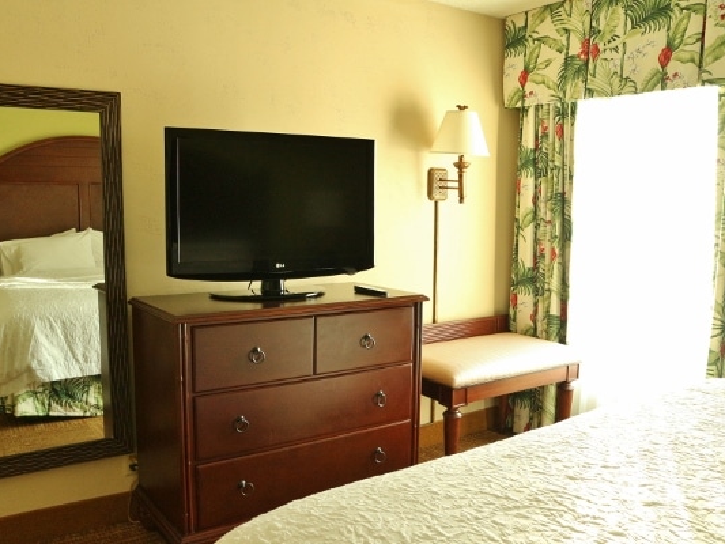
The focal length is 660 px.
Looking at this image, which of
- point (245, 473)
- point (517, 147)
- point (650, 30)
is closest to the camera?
point (245, 473)

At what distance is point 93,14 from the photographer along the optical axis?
7.95ft

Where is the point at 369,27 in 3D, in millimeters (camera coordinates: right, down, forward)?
(32, -1157, 3125)

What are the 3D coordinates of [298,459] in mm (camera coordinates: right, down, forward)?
(-237, 694, 2447)

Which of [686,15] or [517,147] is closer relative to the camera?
[686,15]

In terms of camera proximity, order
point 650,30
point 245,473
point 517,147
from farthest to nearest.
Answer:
point 517,147
point 650,30
point 245,473

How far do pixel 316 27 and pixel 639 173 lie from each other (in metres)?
1.66

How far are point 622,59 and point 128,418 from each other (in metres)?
2.66

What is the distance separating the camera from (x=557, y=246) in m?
3.48

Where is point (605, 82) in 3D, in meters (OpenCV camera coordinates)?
(1.14, -0.89, 3.10)

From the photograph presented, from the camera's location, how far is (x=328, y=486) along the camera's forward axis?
255 centimetres

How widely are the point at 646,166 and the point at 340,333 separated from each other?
1714 millimetres

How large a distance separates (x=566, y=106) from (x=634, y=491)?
2.51m

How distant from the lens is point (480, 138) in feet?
10.7

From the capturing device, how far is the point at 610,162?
3.28 m

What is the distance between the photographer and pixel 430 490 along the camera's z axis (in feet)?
4.38

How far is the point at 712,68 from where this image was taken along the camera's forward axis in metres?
2.67

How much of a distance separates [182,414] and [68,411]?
0.63 metres

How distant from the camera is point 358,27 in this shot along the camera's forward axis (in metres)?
3.09

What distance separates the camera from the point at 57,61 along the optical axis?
7.78 feet

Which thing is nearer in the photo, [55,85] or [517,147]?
[55,85]

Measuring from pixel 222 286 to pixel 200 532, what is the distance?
3.33 feet
